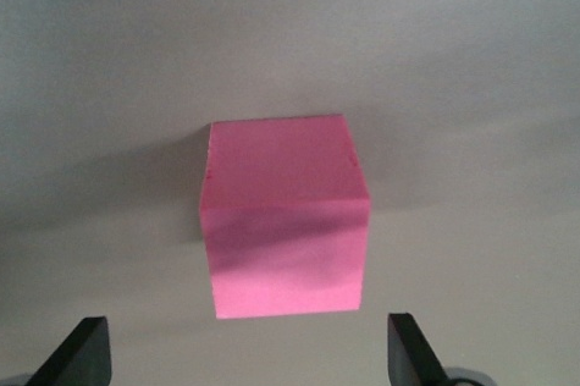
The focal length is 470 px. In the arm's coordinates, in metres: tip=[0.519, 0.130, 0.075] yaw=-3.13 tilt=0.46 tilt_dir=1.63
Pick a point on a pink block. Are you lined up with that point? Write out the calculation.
Pink block: at (285, 231)
Where the gripper would land: (250, 280)
Error right in the picture ≈ 0.013 m
Error up in the picture ≈ 0.025 m
Picture right, in the arm's axes = (cos(yaw), sin(yaw)) = (cos(-3.13), sin(-3.13)) = (-1.000, -0.012)
Picture up, in the arm's axes = (-sin(yaw), cos(yaw)) = (0.012, -1.000)
Move = error right × picture right + error up × picture up = 0.013 × (-1.000, -0.012) + 0.025 × (0.012, -1.000) = (-0.013, -0.025) m
Goal = tip + move = (0.519, 0.130) + (-0.013, -0.025) = (0.506, 0.105) m
Length of the move = √((-0.013)² + (-0.025)²) = 0.028 m
Lined up (within 0.02 m)? 0.028 ≥ 0.02, so no
